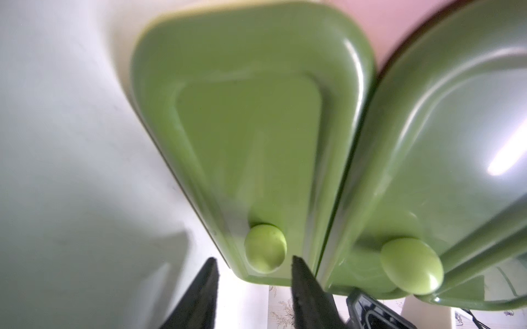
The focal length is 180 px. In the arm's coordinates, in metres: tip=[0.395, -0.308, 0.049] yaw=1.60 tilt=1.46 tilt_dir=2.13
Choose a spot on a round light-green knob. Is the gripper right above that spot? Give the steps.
Round light-green knob: pixel (410, 262)
Going straight down, the gripper lands at: (261, 266)
Gap right in the image: about -0.001 m
Gap up in the image: about 0.005 m
Image right, in the arm's axes = (cos(yaw), sin(yaw)) = (cos(1.60), sin(1.60)) = (-0.029, 1.000)
Image up, in the arm's axes = (-sin(yaw), cos(yaw)) = (-1.000, -0.029)
Move = gap right * image right + gap up * image up = -0.001 * (-0.029, 1.000) + 0.005 * (-1.000, -0.029) = (-0.005, -0.001) m
New position = tip + move = (0.395, -0.308) + (-0.005, -0.001) = (0.390, -0.309) m
Distance to move = sqrt((-0.005)^2 + (-0.001)^2) = 0.005 m
Lined up (within 0.02 m)? 0.005 < 0.02, so yes
